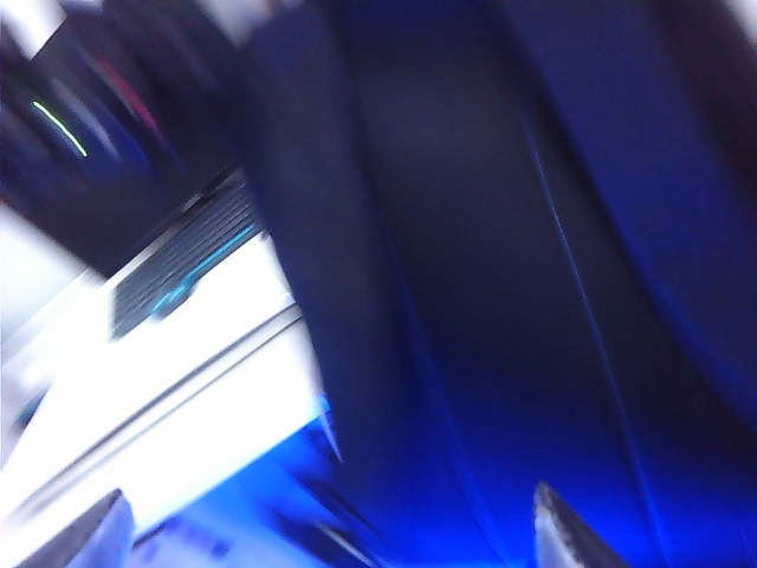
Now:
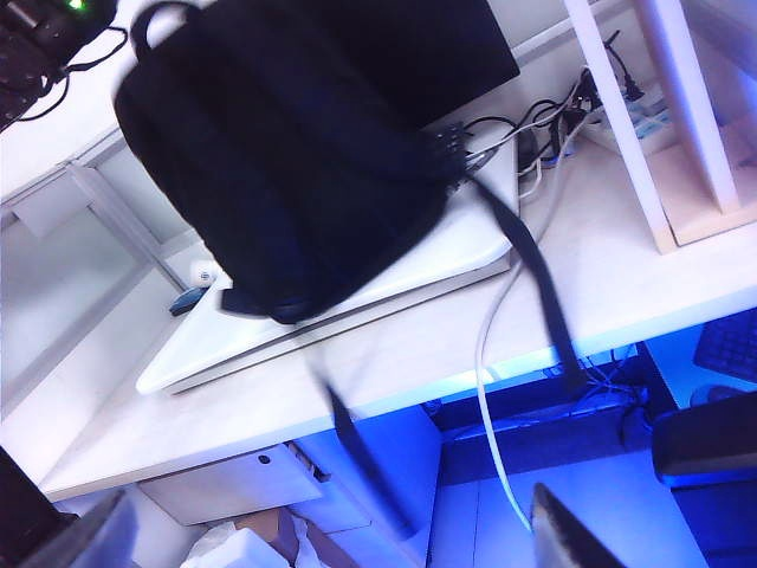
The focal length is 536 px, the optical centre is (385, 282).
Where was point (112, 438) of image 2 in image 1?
out of view
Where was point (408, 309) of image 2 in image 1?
[252, 355]
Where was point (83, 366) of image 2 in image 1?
out of view
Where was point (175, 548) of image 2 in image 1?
out of view
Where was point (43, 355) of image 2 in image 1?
out of view
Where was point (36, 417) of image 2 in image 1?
out of view
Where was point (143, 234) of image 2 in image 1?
out of view
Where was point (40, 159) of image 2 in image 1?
out of view
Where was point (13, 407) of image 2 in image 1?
out of view
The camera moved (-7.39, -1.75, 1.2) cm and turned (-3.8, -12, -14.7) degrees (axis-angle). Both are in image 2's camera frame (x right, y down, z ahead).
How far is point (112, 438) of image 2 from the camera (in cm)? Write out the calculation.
In image 1: out of view, so can't triangulate
Depth by eye: about 98.1 cm
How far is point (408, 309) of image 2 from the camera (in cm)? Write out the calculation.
In image 1: (252, 355)
Lens distortion: small
Corrected for the turn = (252, 355) rotated by (3.8, 12, 14.7) degrees = (357, 297)
Disparity in x = 357 - 408 = -51 px
Pixels from centre = 357 - 385 = -28 px
Depth = (focal length * move right - pixels from centre * move ahead) / disparity = (536 * (-7.39) - (-28) * 1.2) / (-51) = (-3961.04 - (-33.6)) / (-51) = -3927.44 / (-51) = 77.0 cm
